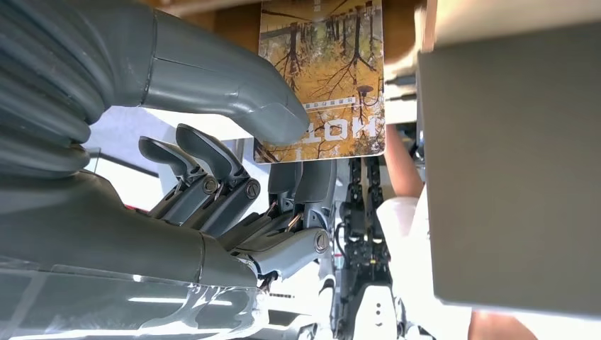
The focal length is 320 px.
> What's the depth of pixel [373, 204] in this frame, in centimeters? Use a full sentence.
From the lens, pixel [373, 204] is about 219.1 centimeters away.
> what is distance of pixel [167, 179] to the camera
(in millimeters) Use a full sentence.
The camera sees pixel [167, 179] at a depth of 1436 millimeters.
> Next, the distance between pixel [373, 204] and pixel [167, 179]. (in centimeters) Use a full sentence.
Pixel [373, 204] and pixel [167, 179] sit about 136.1 centimeters from each other.
